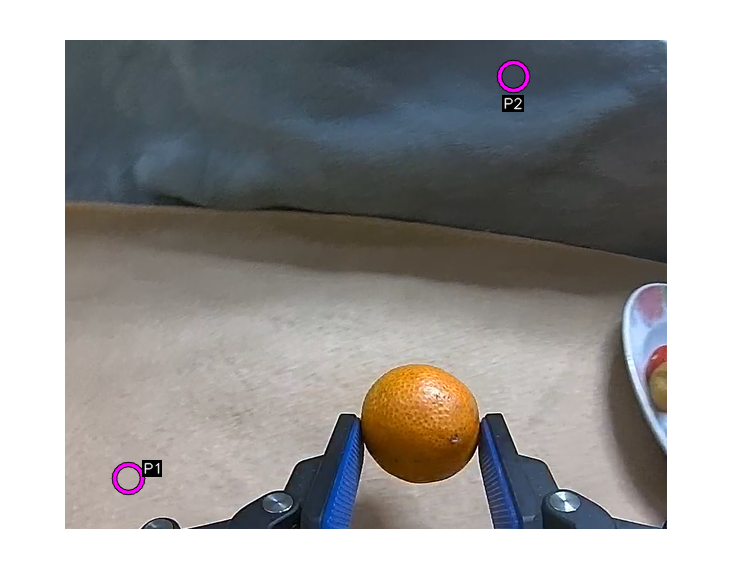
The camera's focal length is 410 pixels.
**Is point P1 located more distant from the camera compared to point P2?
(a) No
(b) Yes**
a

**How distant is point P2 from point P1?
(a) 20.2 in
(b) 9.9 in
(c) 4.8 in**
b

